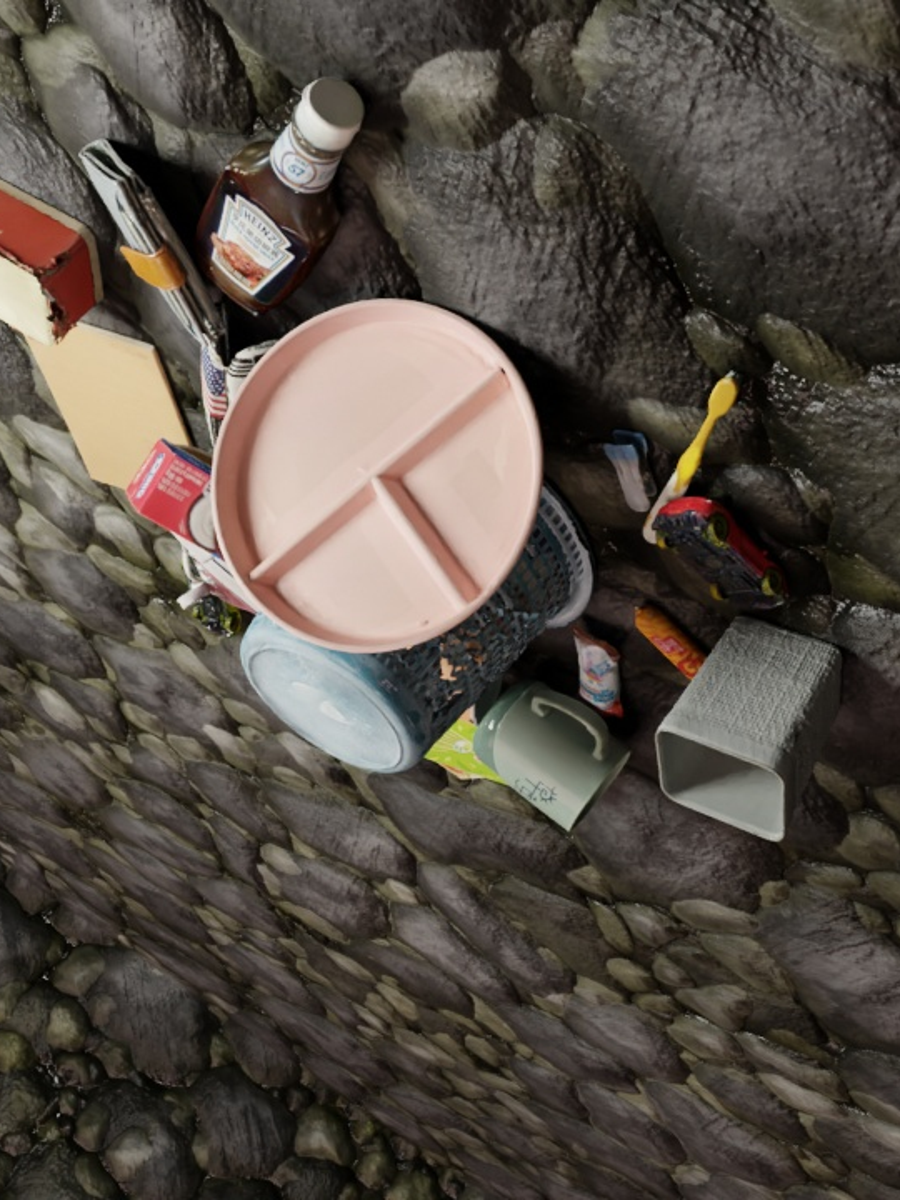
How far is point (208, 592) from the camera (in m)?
1.432
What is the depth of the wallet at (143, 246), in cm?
103.7
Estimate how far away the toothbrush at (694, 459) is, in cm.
94.8
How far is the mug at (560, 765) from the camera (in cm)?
121.5
